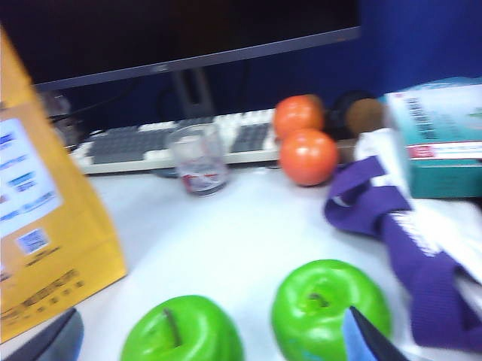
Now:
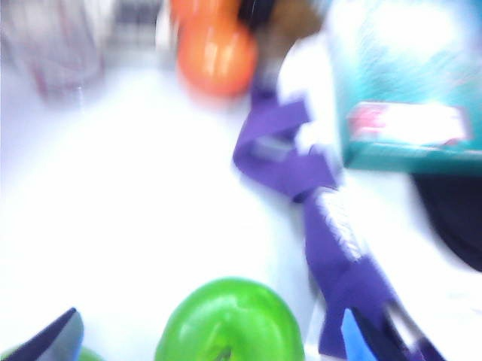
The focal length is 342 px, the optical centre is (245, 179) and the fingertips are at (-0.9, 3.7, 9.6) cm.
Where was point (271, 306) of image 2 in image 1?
[355, 270]
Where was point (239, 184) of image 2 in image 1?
[331, 236]
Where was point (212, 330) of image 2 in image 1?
[308, 288]
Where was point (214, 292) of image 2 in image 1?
[308, 266]
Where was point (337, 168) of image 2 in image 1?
[407, 196]
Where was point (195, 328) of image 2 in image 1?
[294, 289]
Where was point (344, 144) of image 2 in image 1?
[410, 178]
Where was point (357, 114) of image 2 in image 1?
[413, 150]
